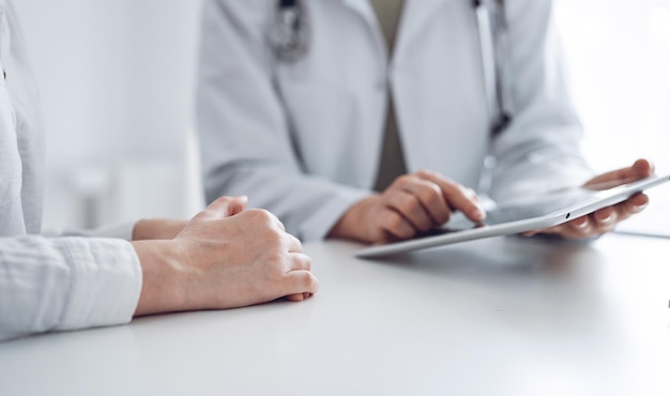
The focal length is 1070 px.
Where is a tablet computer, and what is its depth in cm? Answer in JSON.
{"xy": [519, 215], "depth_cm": 86.4}
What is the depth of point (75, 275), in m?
0.679
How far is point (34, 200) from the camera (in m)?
0.863
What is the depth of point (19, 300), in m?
0.666
